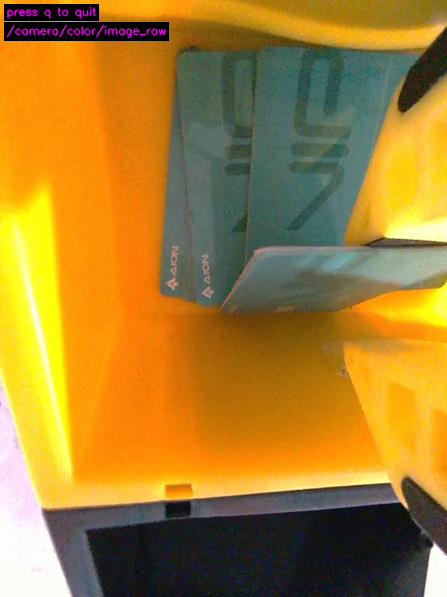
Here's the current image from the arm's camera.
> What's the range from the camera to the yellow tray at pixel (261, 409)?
4.3 inches
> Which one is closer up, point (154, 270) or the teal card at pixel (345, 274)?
the teal card at pixel (345, 274)
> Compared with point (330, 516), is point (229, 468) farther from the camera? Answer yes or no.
no
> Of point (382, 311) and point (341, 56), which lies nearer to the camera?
point (341, 56)
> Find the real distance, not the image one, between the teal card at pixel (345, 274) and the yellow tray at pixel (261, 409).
1.8 inches
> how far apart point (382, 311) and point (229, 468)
3.9 inches
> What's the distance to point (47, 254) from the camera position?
2.8 inches
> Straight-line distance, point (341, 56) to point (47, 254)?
4.0 inches
